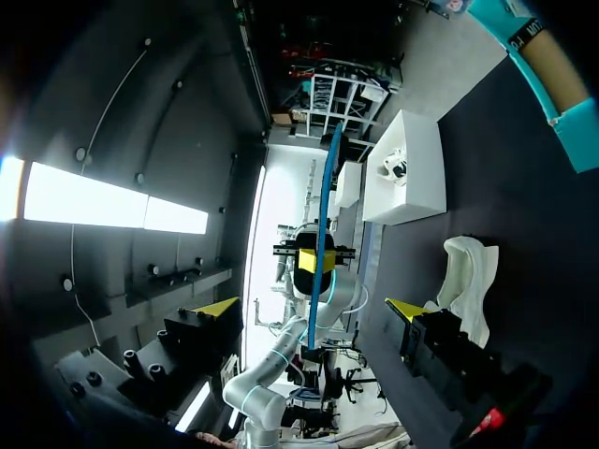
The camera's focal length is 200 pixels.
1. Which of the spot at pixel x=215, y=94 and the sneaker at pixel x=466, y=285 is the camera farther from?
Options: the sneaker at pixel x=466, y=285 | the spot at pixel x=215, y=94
the spot at pixel x=215, y=94
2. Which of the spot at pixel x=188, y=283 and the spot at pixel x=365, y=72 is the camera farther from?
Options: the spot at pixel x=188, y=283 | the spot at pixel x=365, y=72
the spot at pixel x=188, y=283
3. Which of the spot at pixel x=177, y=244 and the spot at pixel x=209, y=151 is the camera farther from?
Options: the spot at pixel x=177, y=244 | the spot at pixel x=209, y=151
the spot at pixel x=209, y=151
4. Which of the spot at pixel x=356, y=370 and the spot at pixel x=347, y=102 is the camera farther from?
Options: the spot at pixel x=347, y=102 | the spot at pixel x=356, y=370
the spot at pixel x=347, y=102
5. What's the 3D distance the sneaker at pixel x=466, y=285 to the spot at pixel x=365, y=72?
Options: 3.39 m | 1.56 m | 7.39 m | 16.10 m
3.39 m
